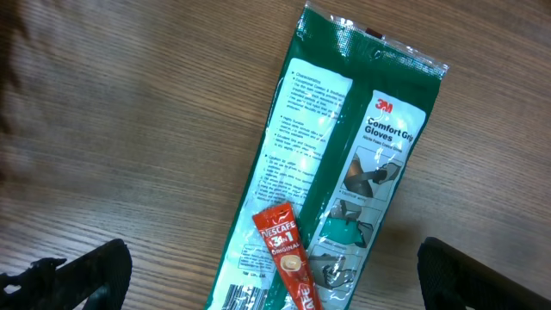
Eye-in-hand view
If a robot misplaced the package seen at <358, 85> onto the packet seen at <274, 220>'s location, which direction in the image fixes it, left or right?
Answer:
right
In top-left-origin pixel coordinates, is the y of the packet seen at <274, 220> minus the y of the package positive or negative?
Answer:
positive
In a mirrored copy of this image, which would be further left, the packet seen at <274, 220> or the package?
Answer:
the package
